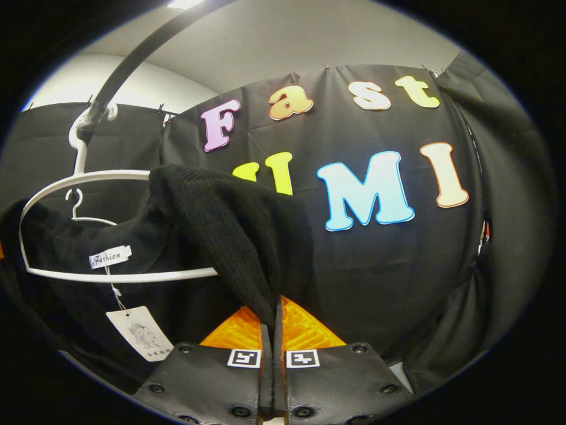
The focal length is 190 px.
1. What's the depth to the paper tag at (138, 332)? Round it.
It's 4 inches away.
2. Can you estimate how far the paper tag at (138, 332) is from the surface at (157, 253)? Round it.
Best guess: 4 inches.
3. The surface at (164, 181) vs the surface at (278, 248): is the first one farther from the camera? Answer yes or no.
No
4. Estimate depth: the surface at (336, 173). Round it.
28 inches from the camera.
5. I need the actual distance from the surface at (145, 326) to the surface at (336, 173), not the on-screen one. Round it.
Straight line: 29 inches.
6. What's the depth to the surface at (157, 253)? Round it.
It's 5 inches away.
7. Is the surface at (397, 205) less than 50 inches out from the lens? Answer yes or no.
Yes
